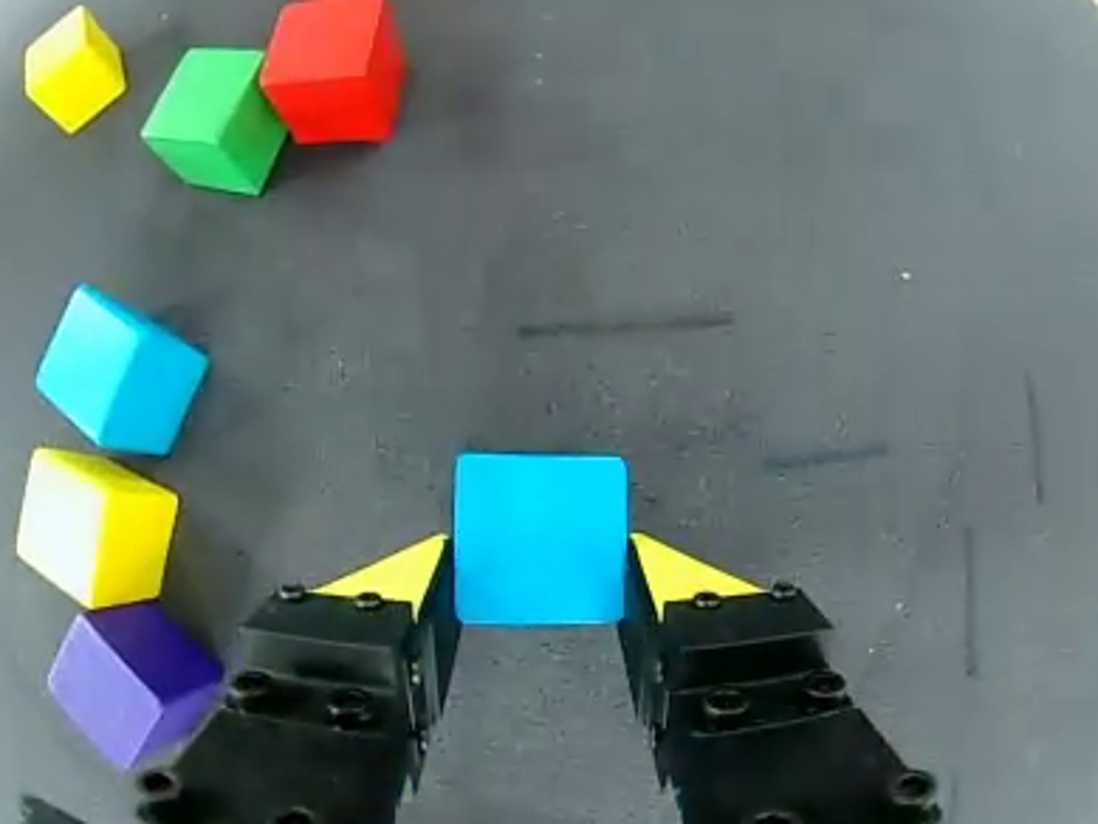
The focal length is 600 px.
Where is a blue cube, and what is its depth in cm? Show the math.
Pixel: (543, 531)
Edge pixels: (453, 538), (628, 538)
Size in the image = 628 - 453 = 175 px
Actual size ≈ 2.9 cm
Depth = focal length * actual size / size in the image = 600 * 2.9 / 175 = 9.9 cm
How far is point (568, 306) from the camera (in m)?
0.144
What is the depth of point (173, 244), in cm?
14.8
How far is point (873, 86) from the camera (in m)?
0.166
